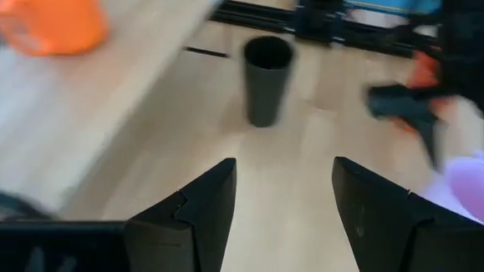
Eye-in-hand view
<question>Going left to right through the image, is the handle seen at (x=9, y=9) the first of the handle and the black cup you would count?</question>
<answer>Yes</answer>
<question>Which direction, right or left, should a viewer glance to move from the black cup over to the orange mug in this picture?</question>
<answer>Left</answer>
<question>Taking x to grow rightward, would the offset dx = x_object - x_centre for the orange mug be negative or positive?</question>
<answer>Negative</answer>
